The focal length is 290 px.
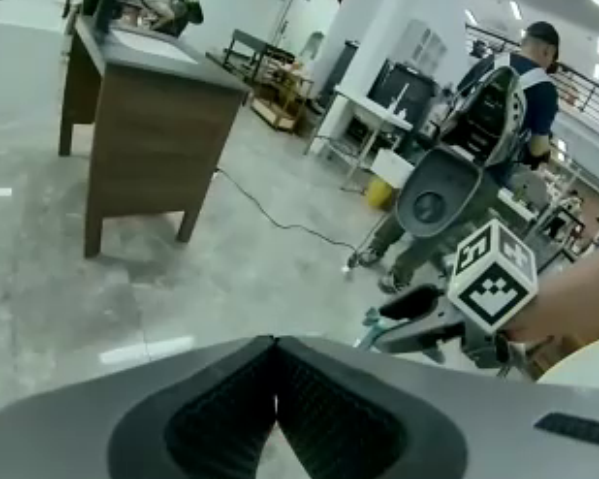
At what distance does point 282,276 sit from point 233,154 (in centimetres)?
122.5

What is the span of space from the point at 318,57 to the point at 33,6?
3042mm

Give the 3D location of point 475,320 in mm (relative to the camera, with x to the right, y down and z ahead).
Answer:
(179, 86, 280)

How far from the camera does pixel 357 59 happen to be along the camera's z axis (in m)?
2.695

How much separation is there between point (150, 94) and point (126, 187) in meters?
0.334

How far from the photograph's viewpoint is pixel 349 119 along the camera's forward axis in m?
3.011

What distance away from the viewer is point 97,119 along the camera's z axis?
0.642m

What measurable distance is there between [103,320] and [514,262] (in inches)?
41.37

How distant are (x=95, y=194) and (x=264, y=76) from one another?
3.405 m

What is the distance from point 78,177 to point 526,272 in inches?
64.65

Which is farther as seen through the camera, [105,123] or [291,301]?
[291,301]

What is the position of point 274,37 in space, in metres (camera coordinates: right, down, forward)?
(-0.403, -3.665, 4.568)

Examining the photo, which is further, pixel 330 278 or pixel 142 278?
pixel 330 278

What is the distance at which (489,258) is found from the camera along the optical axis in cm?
25.8

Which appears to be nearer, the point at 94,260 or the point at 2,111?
the point at 94,260

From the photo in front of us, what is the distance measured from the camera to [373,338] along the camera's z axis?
393mm

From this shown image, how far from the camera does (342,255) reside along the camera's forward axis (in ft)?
6.033

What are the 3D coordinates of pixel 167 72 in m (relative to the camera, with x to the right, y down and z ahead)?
(-0.355, -0.448, 0.665)

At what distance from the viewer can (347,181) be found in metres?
2.760

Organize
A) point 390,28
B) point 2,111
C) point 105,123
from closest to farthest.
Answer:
point 105,123, point 2,111, point 390,28

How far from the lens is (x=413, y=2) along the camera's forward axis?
2386mm

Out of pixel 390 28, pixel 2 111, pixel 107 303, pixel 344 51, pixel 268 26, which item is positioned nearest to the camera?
pixel 107 303

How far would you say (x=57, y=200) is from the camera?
3.395 ft
